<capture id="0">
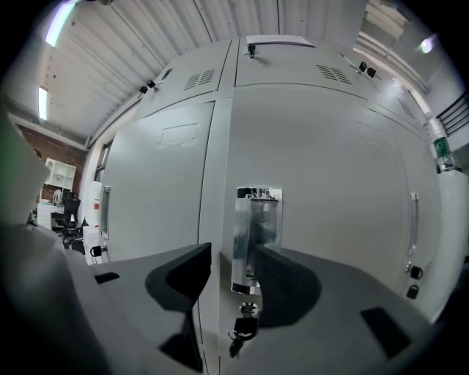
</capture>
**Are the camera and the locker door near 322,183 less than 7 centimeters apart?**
Nope.

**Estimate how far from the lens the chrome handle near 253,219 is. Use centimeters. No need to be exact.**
12 centimeters.

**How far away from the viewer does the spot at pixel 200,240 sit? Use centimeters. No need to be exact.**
11 centimeters.

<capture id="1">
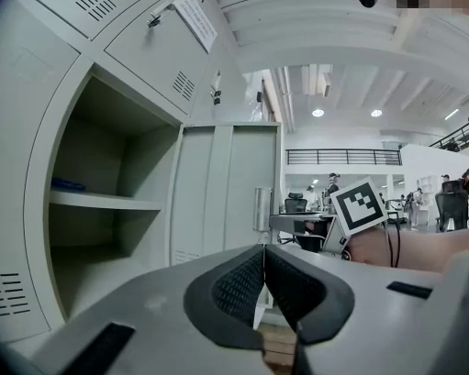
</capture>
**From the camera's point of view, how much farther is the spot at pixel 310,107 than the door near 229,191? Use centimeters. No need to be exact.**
438 centimeters.

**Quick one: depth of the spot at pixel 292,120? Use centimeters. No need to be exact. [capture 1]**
551 centimeters.

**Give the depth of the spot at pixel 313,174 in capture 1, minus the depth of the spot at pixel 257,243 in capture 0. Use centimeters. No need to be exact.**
550 centimeters.

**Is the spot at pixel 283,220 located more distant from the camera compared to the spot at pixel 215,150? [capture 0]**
Nope.

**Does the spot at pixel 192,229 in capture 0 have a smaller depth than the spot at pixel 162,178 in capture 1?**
Yep.

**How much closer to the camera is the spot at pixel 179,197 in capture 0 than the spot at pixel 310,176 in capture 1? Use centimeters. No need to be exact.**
555 centimeters.

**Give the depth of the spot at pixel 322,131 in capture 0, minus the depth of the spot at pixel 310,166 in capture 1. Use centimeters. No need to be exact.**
-558 centimeters.

